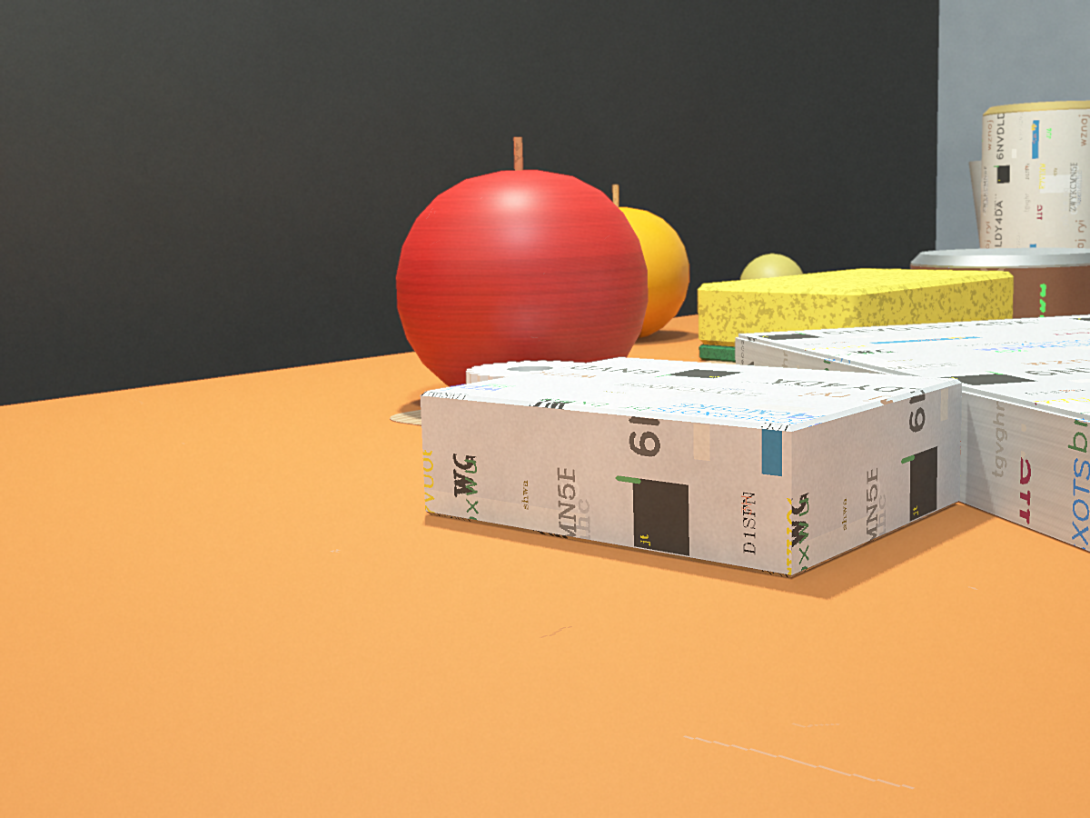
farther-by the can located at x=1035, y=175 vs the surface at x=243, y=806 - 0.620m
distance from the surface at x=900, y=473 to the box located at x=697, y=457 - 0.045m
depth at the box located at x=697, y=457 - 0.233m
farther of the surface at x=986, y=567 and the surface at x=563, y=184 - the surface at x=563, y=184
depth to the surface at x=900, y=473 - 0.252m
